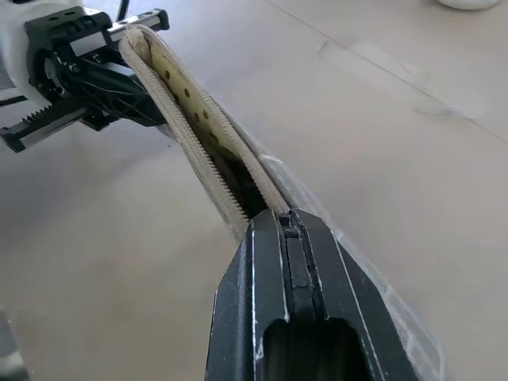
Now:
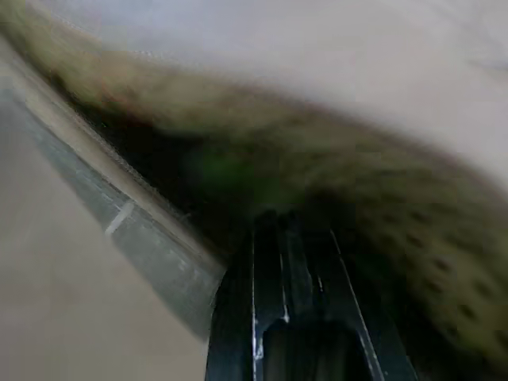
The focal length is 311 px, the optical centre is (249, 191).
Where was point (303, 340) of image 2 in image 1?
on the gripper
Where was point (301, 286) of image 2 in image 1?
on the gripper
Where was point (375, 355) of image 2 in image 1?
on the gripper
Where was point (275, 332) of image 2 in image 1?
on the gripper
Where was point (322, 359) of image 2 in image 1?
on the gripper
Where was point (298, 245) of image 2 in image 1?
on the gripper
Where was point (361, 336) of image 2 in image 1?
on the gripper
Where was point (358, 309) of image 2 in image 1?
on the gripper
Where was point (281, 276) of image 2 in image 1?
on the gripper
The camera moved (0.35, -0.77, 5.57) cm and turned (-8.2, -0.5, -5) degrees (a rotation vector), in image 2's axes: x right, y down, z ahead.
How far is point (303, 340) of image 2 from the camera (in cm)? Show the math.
In image 1: it moves with the camera, so can't triangulate
Estimated depth ≈ 5.6 cm
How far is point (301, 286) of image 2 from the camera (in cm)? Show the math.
In image 1: it moves with the camera, so can't triangulate
Estimated depth ≈ 6.2 cm
